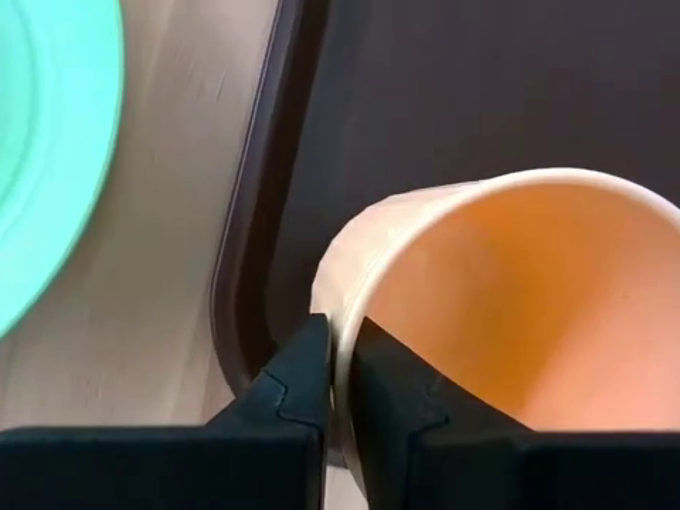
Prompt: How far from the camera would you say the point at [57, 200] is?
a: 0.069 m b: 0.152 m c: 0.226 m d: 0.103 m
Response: b

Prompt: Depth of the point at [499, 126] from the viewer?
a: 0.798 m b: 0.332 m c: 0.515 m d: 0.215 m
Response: d

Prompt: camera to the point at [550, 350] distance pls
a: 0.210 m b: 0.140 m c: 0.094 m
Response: b

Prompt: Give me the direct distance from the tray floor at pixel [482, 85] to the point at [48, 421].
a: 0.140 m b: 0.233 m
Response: b

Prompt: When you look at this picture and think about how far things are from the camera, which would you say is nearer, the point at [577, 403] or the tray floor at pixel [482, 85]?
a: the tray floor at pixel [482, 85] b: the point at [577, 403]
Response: b

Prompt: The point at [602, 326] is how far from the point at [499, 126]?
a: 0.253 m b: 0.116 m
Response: b

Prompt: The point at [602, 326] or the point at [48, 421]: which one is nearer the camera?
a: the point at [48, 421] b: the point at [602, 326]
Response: b

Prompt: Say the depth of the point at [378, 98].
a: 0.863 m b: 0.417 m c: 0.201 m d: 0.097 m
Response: c

